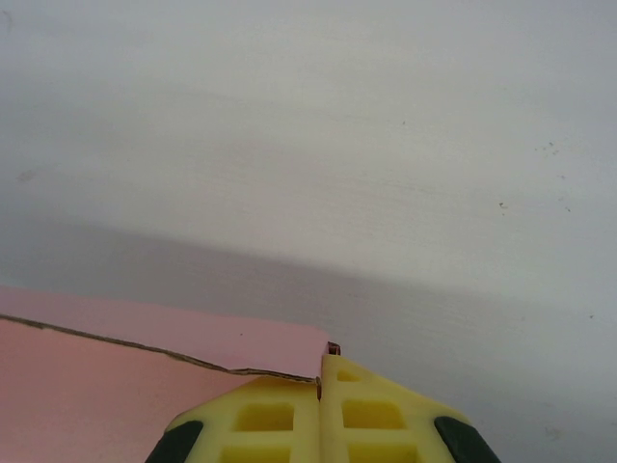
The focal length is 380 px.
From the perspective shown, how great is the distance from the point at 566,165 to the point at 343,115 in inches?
6.42

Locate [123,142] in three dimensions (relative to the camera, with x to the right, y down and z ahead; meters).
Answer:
(-0.141, -0.067, 0.283)

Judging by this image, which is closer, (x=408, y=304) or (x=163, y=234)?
(x=408, y=304)

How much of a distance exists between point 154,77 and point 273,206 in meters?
0.171

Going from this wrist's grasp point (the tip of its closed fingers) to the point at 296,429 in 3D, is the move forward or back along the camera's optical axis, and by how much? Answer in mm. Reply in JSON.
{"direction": "back", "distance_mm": 32}

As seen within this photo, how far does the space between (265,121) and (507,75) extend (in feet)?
0.668

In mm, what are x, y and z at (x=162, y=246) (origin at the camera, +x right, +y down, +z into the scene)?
(-94, 10, 238)

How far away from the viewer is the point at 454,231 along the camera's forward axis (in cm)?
23.9

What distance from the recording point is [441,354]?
202 millimetres

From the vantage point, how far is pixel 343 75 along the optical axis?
0.314 meters

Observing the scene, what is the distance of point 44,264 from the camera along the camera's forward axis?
0.234 m

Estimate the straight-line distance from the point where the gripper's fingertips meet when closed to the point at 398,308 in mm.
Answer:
131

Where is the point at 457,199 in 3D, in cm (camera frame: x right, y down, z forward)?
(9.8, -2.1, 25.1)

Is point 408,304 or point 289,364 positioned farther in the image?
point 408,304

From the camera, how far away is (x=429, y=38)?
13.23 inches

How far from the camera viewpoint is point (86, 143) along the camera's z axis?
284 mm

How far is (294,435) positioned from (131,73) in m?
0.346

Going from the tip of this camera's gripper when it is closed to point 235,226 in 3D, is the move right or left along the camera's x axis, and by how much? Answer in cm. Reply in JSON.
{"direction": "left", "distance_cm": 5.0}

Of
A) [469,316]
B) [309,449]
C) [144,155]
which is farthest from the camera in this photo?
[144,155]

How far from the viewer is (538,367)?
0.197 m

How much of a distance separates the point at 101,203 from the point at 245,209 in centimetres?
10.0

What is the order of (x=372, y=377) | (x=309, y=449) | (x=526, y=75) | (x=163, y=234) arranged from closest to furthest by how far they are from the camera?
1. (x=309, y=449)
2. (x=372, y=377)
3. (x=163, y=234)
4. (x=526, y=75)

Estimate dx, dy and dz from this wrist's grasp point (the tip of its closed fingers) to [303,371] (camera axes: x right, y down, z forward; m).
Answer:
(-0.003, -0.005, -0.012)

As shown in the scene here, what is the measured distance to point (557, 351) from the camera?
0.201m

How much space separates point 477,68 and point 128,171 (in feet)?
0.955

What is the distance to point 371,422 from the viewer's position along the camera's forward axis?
73mm

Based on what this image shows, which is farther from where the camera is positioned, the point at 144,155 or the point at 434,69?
the point at 434,69
